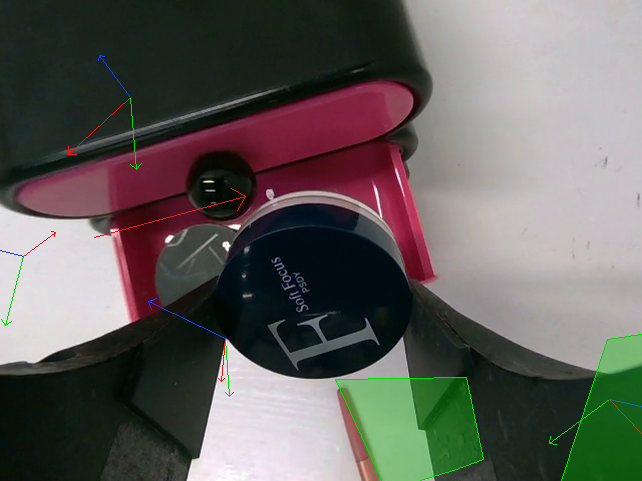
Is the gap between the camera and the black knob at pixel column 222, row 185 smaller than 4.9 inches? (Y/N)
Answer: N
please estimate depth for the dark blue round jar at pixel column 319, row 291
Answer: The camera is 4.8 inches from the dark blue round jar at pixel column 319, row 291.
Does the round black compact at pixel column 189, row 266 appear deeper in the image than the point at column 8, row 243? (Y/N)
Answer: N
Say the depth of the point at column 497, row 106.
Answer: Approximately 12.7 inches.
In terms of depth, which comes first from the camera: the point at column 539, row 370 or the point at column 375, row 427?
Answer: Going with the point at column 539, row 370.
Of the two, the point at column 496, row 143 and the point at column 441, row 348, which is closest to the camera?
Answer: Looks like the point at column 441, row 348.
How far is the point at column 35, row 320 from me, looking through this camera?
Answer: Maybe 13.1 inches.
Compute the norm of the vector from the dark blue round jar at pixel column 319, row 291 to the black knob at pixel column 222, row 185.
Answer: Somewhere around 2.8 inches.
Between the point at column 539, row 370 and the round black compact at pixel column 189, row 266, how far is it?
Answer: About 7.7 inches.
